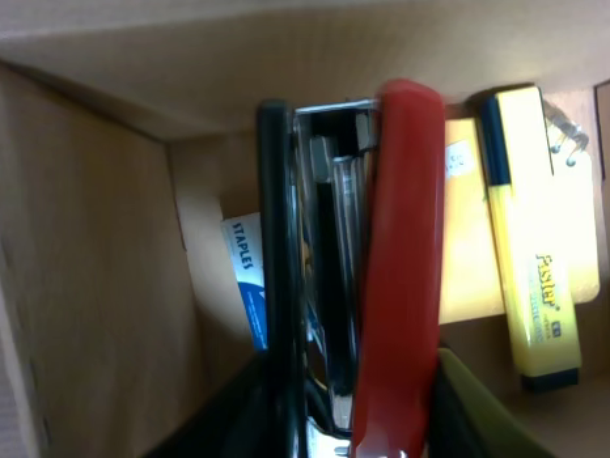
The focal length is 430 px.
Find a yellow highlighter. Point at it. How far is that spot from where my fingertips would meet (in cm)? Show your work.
Where the fingertips would meet: at (344, 373), depth ≈ 9.5 cm
Yellow highlighter: at (524, 208), depth ≈ 15.6 cm
Forward = object depth - fingertip depth = 15.6 - 9.5 = 6.1 cm
Right of the fingertips ≈ 6.5 cm
Down from the fingertips ≈ -3.9 cm
Distance = √(forward² + right² + down²) = √(6.1² + 6.5² + (-3.9)²) = 9.7 cm
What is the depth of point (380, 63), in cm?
10.6
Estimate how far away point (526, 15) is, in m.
0.088
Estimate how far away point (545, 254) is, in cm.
15.7
